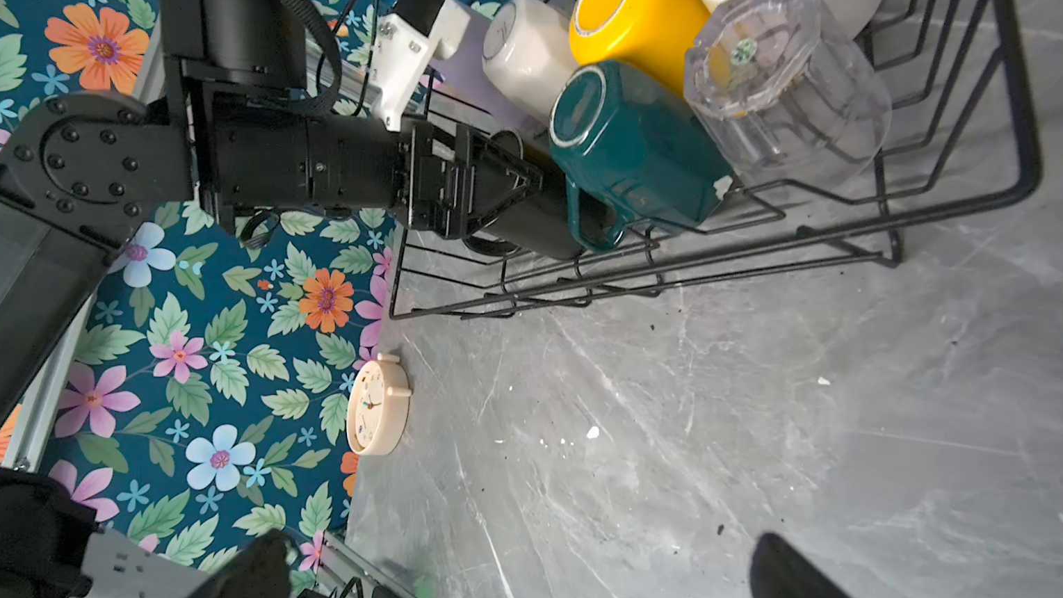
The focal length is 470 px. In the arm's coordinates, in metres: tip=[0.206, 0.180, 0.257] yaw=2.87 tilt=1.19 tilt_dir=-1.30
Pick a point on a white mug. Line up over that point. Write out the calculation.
White mug: at (530, 65)
Going straight down, the gripper lands at: (900, 539)
Offset right in the picture: about -0.112 m
Offset up in the picture: about 0.322 m
Picture right, in the arm's axes = (cos(yaw), sin(yaw)) = (cos(2.87), sin(2.87)) = (-0.963, 0.268)
Picture up, in the arm's axes = (-sin(yaw), cos(yaw)) = (-0.268, -0.963)
Move = offset right * picture right + offset up * picture up = -0.112 * (-0.963, 0.268) + 0.322 * (-0.268, -0.963) = (0.022, -0.340) m
Target = tip + move = (0.206, 0.180) + (0.022, -0.340) = (0.228, -0.160) m
Length of the move = sqrt(0.022^2 + (-0.340)^2) = 0.341 m
Lined up to begin with (within 0.02 m)? 0.341 >= 0.02, so no
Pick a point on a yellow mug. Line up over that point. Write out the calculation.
Yellow mug: at (642, 13)
Going straight down, the gripper lands at: (900, 539)
Offset right in the picture: about -0.014 m
Offset up in the picture: about 0.272 m
Picture right, in the arm's axes = (cos(yaw), sin(yaw)) = (cos(2.87), sin(2.87)) = (-0.963, 0.268)
Picture up, in the arm's axes = (-sin(yaw), cos(yaw)) = (-0.268, -0.963)
Move = offset right * picture right + offset up * picture up = -0.014 * (-0.963, 0.268) + 0.272 * (-0.268, -0.963) = (-0.059, -0.266) m
Target = tip + move = (0.206, 0.180) + (-0.059, -0.266) = (0.147, -0.086) m
Length of the move = sqrt((-0.059)^2 + (-0.266)^2) = 0.272 m
Lined up to begin with (within 0.02 m)? 0.272 >= 0.02, so no
